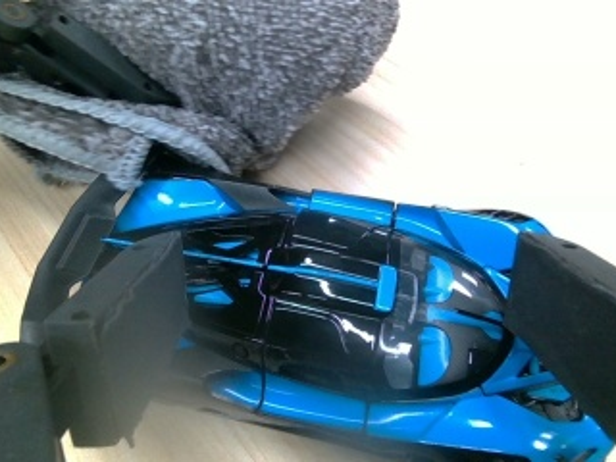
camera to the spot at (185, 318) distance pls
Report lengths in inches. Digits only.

3.4

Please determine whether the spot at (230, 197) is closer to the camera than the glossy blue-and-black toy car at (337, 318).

No

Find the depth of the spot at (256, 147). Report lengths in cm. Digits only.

13.7

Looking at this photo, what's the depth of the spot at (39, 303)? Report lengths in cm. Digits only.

9.6

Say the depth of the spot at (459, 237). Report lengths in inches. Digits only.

4.4

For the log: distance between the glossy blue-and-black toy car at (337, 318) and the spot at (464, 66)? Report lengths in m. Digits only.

0.143

